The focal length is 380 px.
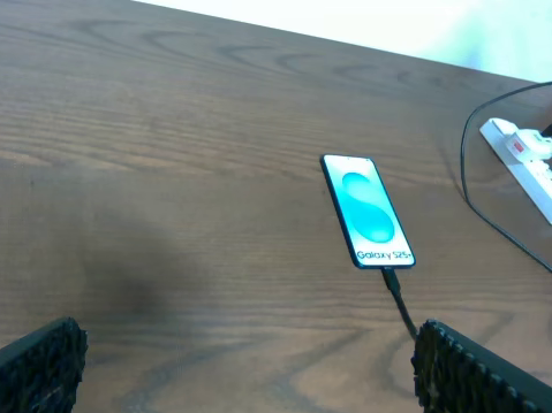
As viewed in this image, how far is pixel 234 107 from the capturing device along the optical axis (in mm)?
481

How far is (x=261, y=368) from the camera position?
295 millimetres

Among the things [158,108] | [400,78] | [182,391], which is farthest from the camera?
[400,78]

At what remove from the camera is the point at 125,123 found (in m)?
0.40

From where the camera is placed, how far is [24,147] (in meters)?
0.34

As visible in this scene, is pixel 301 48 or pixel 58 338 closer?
pixel 58 338

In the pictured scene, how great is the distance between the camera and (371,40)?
2.386ft

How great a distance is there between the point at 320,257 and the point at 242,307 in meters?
0.10

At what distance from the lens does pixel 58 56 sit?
426 millimetres

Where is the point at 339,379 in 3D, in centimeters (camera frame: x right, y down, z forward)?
(5.2, 14.3, 31.2)

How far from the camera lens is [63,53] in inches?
17.04

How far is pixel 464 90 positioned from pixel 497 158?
199mm

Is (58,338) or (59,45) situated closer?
(58,338)

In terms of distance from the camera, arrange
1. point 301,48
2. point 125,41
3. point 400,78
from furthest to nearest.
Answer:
point 400,78
point 301,48
point 125,41

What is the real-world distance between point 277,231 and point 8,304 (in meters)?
0.24

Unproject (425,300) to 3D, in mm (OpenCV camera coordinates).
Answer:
(154, 98, 396)

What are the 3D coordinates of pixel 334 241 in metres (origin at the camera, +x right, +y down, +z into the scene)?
(0.062, 0.037, 0.402)

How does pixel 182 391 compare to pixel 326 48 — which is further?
pixel 326 48

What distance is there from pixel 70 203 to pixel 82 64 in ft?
0.68

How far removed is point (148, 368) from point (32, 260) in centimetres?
12.5

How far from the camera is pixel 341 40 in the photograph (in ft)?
2.31

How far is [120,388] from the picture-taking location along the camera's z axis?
252mm

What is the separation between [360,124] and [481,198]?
0.653 ft
